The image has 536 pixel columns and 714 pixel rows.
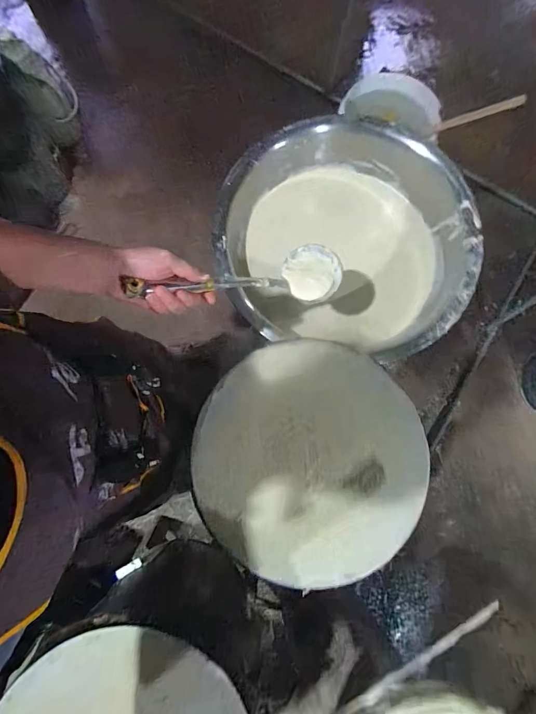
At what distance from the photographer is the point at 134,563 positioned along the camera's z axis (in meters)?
0.854

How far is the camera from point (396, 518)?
58.0 cm

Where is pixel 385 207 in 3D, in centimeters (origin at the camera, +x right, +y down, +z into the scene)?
(29.1, -36.9, 88.6)

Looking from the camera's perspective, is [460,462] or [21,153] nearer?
[21,153]

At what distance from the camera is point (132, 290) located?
1.263ft

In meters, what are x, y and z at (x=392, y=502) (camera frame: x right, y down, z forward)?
(0.202, 0.235, 0.579)

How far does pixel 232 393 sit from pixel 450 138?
2.021 metres

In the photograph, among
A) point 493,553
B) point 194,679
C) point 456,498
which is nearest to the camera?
point 194,679

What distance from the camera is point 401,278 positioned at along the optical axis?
846mm

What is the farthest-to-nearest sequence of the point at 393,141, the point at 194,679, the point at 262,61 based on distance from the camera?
the point at 262,61 > the point at 393,141 > the point at 194,679

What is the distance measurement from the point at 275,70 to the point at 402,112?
43.72 inches

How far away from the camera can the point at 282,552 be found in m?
0.569

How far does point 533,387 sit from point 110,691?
1769mm

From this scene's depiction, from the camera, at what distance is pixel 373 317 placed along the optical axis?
2.738 feet

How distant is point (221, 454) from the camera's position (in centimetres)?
60.5

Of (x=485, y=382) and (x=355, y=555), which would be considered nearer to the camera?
(x=355, y=555)

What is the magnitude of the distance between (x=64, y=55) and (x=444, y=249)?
2.142 m

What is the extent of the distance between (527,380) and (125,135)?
2.171 meters

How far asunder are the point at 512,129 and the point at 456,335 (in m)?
1.121

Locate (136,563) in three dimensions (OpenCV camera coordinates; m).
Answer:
(-0.314, 0.492, 0.855)

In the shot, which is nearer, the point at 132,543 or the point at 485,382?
the point at 132,543

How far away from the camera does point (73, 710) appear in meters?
0.499

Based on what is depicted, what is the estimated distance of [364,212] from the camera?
34.75 inches
